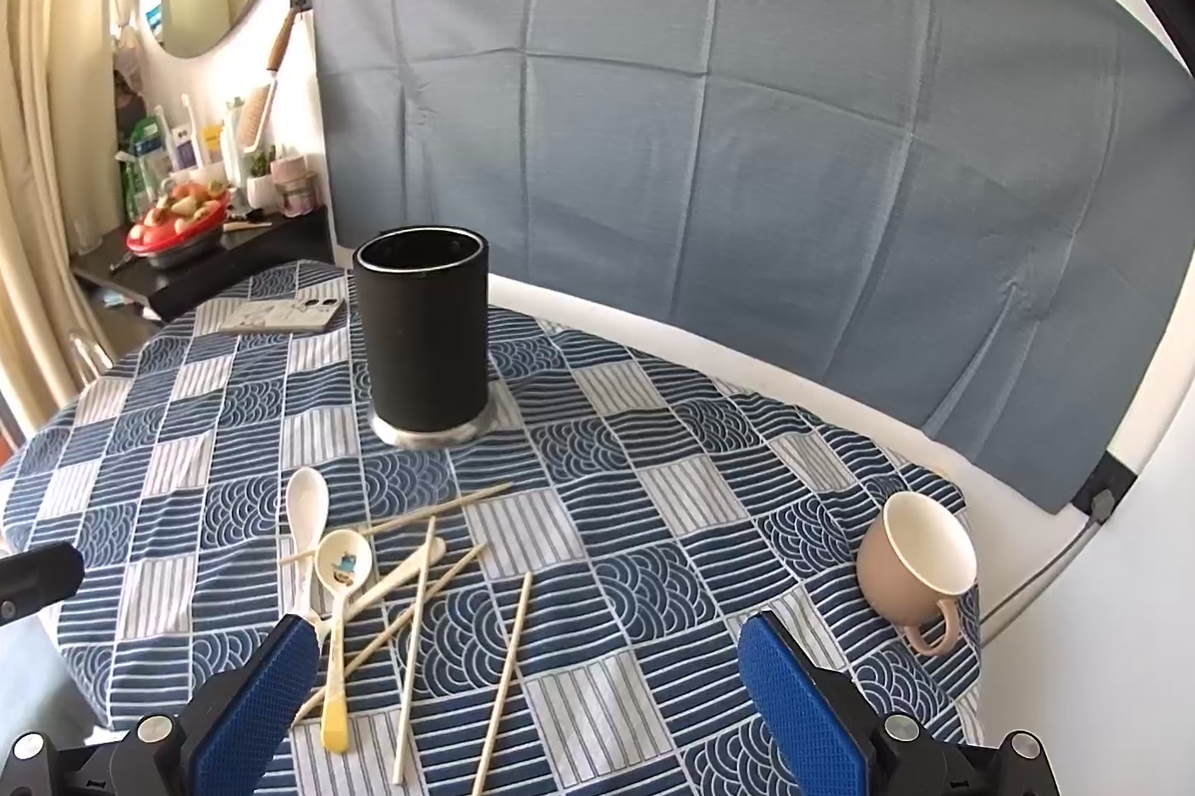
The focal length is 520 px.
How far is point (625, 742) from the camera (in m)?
0.273
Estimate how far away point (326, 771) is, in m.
0.252
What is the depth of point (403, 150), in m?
0.615
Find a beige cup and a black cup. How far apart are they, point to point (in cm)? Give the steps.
Beige cup: at (929, 550), depth ~ 31.8 cm
Black cup: at (421, 290), depth ~ 34.8 cm
Difference in the image plane ~ 43.9 cm
Depth difference = 34.8 - 31.8 = 3.0 cm
Total distance = sqrt(difference in the image plane**2 + depth difference**2) = sqrt(43.9**2 + 3.0**2) = 44.0 cm
